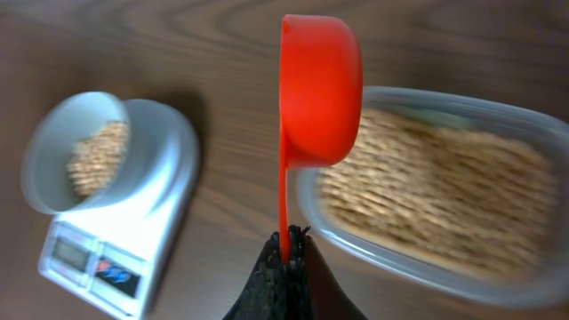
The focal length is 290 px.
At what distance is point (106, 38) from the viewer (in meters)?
0.45

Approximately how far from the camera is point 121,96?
396 mm

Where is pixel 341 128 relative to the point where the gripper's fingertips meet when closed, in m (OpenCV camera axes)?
(0.022, -0.046, 0.009)

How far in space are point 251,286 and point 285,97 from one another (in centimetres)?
6.2

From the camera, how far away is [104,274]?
0.980ft

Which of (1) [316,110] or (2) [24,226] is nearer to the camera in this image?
(1) [316,110]

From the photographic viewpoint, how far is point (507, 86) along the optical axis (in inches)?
9.99

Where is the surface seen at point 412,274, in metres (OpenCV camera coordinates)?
(0.079, 0.070, 0.174)

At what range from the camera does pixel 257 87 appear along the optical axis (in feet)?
1.09

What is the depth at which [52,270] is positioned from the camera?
1.065 ft

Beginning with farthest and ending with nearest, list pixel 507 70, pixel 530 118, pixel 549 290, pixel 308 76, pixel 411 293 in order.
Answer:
1. pixel 507 70
2. pixel 411 293
3. pixel 530 118
4. pixel 549 290
5. pixel 308 76

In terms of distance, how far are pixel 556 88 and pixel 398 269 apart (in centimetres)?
21.5

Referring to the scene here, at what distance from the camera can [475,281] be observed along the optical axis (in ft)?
0.54

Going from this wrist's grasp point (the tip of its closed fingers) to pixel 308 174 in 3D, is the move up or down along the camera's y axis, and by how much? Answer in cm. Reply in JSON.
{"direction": "up", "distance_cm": 2.3}

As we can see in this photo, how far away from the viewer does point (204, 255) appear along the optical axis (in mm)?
291

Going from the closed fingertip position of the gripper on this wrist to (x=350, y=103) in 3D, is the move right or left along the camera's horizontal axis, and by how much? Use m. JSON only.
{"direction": "right", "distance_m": 0.025}

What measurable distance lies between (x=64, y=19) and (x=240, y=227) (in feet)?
1.65

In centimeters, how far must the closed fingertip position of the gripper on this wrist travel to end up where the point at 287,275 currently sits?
2.1

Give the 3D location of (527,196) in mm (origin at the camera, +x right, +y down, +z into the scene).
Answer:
(159, 24, 185)

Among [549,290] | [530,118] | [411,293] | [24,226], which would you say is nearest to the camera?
[549,290]

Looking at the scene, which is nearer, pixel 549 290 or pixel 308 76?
pixel 308 76

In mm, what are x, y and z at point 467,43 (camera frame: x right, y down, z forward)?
(179, -111, 275)

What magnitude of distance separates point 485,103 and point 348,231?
0.12 meters

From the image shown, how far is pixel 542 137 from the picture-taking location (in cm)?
17.6

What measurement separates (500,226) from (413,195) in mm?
55

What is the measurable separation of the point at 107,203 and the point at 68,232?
0.363 feet
